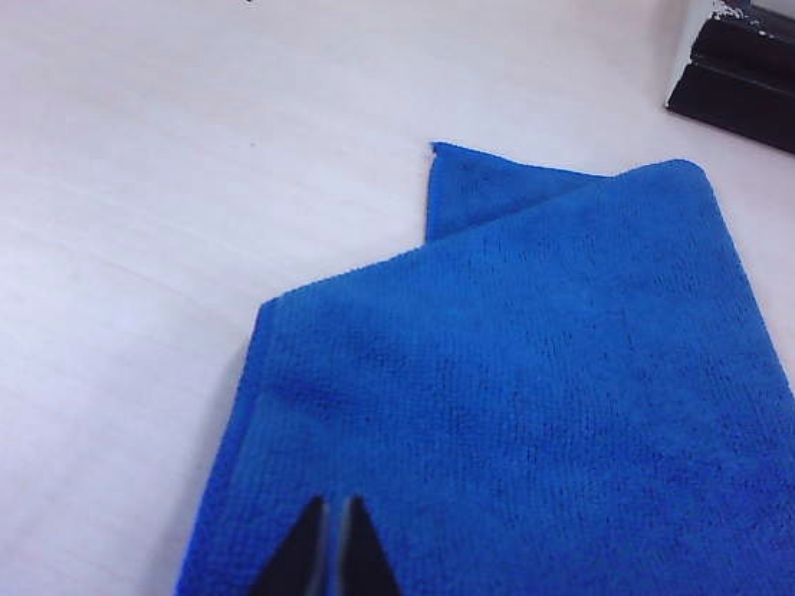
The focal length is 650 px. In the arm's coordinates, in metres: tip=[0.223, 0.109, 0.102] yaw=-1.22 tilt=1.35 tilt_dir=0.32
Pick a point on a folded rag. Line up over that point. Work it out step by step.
Folded rag: at (548, 379)
Going straight down, the gripper lands: below the image
Error right in the image ≈ 0.061 m
Error up in the image ≈ 0.069 m
Image right, in the arm's axes = (cos(yaw), sin(yaw)) = (cos(-1.22), sin(-1.22)) = (0.344, -0.939)
Image up, in the arm's axes = (-sin(yaw), cos(yaw)) = (0.939, 0.344)
Move = error right × image right + error up × image up = 0.061 × (0.344, -0.939) + 0.069 × (0.939, 0.344) = (0.086, -0.034) m
Target = tip + move = (0.223, 0.109) + (0.086, -0.034) = (0.309, 0.075) m
Length of the move = √(0.086² + (-0.034)²) = 0.092 m
Lined up before the move (within 0.02 m)? 0.092 ≥ 0.02, so no
